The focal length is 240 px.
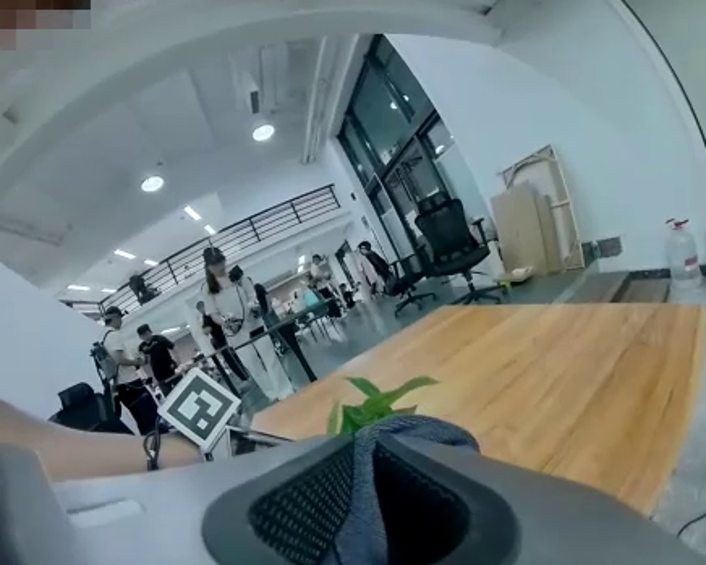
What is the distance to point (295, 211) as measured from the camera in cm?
695.4

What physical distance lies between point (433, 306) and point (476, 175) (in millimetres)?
1859

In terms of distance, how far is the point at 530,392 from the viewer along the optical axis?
0.35 meters

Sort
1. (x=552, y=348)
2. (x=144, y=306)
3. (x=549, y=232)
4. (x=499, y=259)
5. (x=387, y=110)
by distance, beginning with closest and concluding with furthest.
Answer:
(x=552, y=348), (x=549, y=232), (x=499, y=259), (x=387, y=110), (x=144, y=306)

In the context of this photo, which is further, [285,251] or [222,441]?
[285,251]

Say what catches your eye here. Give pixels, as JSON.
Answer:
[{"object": "blue-grey cloth", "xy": [348, 554]}, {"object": "leaves", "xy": [374, 397]}]

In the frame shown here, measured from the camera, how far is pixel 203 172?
6.06 metres

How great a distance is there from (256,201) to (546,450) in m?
7.63

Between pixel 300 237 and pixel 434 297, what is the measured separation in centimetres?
464.2

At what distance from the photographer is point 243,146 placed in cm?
628.9

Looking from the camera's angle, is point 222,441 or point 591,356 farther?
point 591,356

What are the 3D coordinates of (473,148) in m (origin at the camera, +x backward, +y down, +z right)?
(-2.796, -1.774, 1.507)

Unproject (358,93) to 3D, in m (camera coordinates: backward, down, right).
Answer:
(-5.025, -4.372, 0.067)

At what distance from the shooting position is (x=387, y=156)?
16.536ft

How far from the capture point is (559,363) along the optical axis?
0.37 meters

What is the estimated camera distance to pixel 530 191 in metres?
2.19

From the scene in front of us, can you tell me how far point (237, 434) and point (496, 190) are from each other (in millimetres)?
3442

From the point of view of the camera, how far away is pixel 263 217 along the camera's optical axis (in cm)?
676.2
